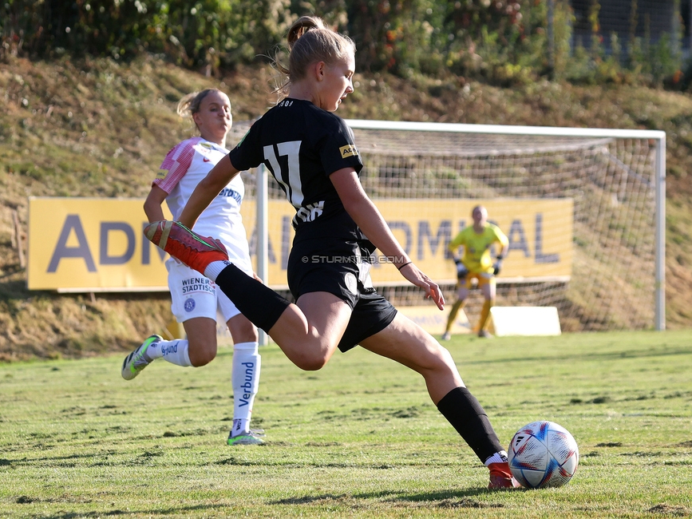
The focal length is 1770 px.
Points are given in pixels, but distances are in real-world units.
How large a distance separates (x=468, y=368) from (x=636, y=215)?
68.0 feet

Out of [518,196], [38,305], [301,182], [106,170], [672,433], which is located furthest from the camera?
[518,196]

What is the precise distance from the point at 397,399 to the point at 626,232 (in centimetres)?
2427

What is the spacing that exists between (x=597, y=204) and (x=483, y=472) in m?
30.5

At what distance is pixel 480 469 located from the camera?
7869 mm

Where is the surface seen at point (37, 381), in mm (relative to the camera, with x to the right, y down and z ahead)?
(-3034, 1196, 17357)

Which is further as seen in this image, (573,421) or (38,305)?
(38,305)

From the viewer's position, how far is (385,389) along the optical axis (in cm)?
1530

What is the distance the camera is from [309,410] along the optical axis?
41.5 ft

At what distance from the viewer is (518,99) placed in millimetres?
43076

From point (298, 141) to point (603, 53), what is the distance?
42467mm

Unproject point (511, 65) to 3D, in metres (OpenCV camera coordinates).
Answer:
(4.16, -4.89, 44.45)

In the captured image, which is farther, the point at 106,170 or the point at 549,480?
the point at 106,170

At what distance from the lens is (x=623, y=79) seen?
47.2m

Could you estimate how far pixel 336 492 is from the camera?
6879 millimetres

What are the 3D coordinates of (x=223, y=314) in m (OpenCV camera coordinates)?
(-0.72, 0.32, 10.31)

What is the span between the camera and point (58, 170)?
2854cm

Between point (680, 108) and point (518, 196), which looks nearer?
point (518, 196)

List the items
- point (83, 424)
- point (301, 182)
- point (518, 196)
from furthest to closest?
point (518, 196), point (83, 424), point (301, 182)

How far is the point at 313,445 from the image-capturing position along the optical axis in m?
9.49

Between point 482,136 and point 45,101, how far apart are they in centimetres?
777

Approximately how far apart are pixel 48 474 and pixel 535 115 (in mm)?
35279

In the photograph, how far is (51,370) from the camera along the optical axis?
64.0 ft
